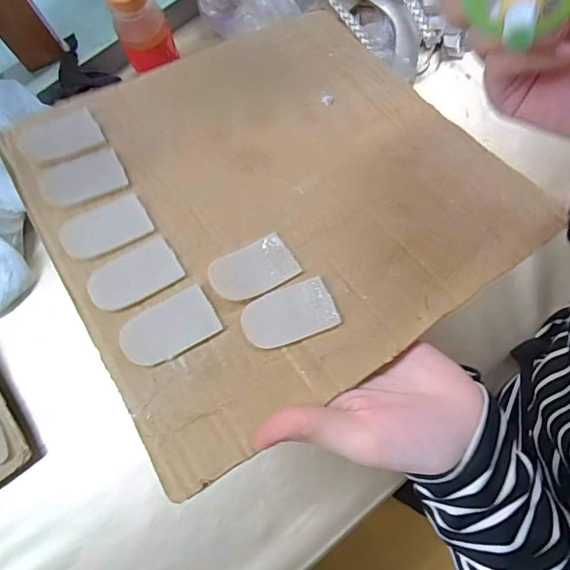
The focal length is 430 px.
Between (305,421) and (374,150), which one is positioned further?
(374,150)

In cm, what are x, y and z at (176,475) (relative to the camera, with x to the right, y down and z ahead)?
(-5.1, 9.0, 20.2)

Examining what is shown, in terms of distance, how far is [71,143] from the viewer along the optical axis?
287 millimetres

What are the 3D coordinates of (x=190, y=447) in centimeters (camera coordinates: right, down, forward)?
(-4.6, 8.0, 21.0)

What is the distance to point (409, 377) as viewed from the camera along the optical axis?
232mm

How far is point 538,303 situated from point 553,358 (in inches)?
4.04

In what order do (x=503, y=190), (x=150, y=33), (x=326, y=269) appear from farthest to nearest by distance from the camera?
(x=150, y=33) > (x=503, y=190) > (x=326, y=269)

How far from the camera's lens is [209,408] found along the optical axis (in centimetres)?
22.0

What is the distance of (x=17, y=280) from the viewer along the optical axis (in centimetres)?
41.6

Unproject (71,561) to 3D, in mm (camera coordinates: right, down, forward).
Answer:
(-183, 237, 366)

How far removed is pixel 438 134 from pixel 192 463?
268 millimetres

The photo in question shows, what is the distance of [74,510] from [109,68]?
45.6 cm

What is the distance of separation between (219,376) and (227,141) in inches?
6.44

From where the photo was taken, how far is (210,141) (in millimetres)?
299

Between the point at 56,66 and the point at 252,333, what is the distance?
40.7 cm

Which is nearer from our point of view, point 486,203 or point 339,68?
point 486,203

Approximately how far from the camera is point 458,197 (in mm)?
283

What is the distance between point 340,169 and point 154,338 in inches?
6.47

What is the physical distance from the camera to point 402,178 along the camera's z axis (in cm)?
29.0

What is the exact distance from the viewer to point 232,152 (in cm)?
29.4

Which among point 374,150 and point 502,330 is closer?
point 374,150

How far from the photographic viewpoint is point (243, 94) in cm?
30.8

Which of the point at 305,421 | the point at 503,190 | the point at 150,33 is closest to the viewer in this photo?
the point at 305,421
